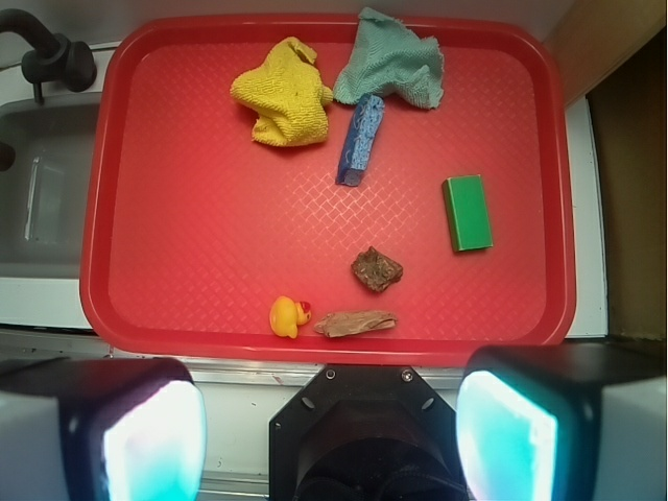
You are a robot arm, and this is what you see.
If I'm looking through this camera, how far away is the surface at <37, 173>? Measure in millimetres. 307
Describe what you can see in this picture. A red tray beside a grey sink holds a yellow cloth, a teal cloth, a blue block-shaped item, a green block, a rubber duck, a rough brown lump and a piece of wood, with parts of your gripper at the bottom.
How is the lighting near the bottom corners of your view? Very bright, with overexposed bluish-white glare.
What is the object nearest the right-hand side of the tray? It is a green rectangular block or small box.
